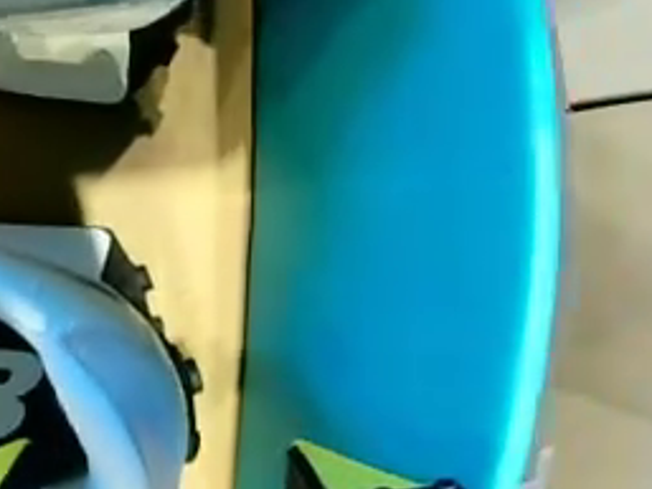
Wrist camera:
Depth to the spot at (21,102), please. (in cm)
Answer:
16.6 centimetres
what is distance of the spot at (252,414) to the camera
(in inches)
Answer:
8.1 inches
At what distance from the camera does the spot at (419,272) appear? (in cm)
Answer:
13.0 centimetres
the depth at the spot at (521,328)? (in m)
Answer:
0.103 metres
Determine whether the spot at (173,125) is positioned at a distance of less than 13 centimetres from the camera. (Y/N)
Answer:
N
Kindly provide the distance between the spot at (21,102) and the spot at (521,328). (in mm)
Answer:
175 millimetres
